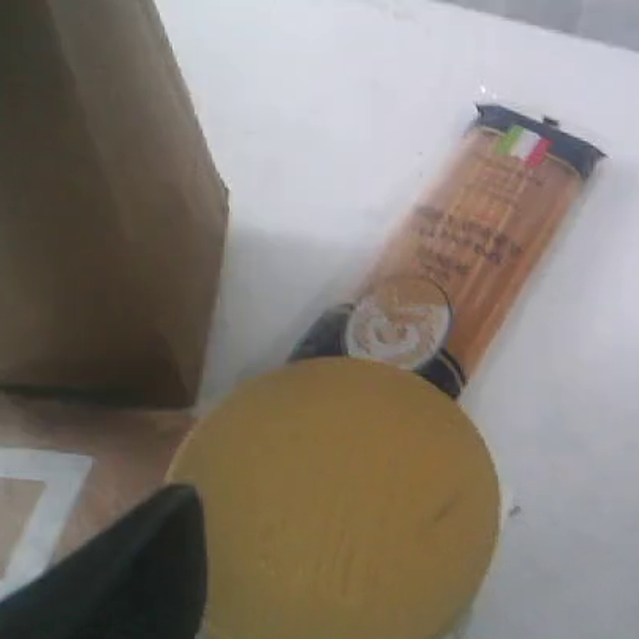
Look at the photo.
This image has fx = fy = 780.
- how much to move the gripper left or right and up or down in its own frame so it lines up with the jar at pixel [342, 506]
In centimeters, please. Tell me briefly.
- It's 2.3 cm left and 4.1 cm down.
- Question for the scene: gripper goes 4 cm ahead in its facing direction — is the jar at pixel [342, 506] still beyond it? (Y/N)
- Y
